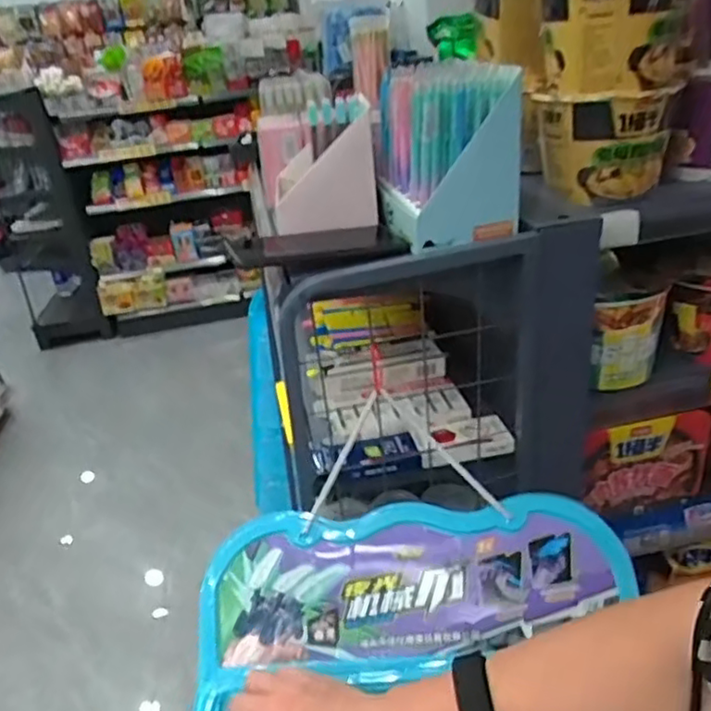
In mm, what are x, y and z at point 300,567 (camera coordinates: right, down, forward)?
(-51, 194, 603)

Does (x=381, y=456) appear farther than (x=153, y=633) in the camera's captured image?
No

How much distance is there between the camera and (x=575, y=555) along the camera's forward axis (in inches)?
22.85

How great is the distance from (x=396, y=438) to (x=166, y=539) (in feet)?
6.027

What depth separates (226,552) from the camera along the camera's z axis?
603 millimetres

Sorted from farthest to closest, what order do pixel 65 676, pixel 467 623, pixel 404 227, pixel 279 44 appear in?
1. pixel 279 44
2. pixel 65 676
3. pixel 404 227
4. pixel 467 623

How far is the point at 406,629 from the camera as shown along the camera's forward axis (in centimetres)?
57.9

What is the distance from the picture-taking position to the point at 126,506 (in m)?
2.420

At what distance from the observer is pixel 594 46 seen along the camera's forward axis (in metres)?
0.627

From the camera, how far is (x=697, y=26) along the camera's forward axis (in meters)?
0.692

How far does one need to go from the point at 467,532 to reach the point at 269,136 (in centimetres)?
49.4

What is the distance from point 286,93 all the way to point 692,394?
0.637m

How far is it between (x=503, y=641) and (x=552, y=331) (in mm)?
323

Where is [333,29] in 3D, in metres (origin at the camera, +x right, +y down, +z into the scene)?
(-0.060, -0.895, 1.804)

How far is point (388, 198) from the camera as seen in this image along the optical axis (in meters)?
0.673

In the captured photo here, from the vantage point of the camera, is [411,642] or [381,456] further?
[381,456]

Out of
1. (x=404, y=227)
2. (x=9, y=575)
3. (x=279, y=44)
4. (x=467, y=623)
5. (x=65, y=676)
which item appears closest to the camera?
(x=467, y=623)

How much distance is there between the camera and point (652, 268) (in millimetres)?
813

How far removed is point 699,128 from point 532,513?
453mm

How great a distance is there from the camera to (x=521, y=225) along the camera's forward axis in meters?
0.615

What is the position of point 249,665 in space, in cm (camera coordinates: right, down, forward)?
(-9.4, 27.4, 58.1)

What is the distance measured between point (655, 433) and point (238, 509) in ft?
5.799

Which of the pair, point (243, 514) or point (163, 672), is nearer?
point (163, 672)
